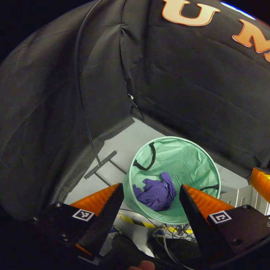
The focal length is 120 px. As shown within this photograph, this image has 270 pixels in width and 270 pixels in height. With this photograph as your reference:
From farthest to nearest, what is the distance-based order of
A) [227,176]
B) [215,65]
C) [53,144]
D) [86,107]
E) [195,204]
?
[227,176] → [86,107] → [53,144] → [215,65] → [195,204]

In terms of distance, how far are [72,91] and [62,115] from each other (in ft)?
0.46

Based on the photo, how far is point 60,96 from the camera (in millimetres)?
456

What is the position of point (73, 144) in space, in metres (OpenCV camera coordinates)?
(-0.400, 0.061, 0.698)

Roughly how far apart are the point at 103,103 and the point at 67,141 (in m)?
0.36

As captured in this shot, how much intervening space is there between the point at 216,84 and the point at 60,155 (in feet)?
3.28

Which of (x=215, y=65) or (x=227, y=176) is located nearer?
(x=215, y=65)

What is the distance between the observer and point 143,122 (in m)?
1.07

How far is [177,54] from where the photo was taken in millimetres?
467

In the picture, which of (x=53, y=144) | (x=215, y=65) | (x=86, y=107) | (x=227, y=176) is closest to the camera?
(x=215, y=65)

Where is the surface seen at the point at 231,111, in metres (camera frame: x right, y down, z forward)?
(0.552, -0.163, 0.521)

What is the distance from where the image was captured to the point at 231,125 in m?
0.58

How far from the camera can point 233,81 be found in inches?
15.28

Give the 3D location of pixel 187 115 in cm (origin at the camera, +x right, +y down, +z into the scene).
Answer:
(35.2, -15.6, 75.1)

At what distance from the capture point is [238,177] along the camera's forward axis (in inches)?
32.47

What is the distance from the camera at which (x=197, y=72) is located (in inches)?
19.20

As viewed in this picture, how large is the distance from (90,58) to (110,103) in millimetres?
394

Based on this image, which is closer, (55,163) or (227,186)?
(55,163)

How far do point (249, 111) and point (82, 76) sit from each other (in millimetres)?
971

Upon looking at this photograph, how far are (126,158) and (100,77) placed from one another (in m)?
0.68

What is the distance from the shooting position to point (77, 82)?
307 mm

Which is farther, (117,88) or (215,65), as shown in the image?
(117,88)

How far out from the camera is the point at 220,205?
0.234ft
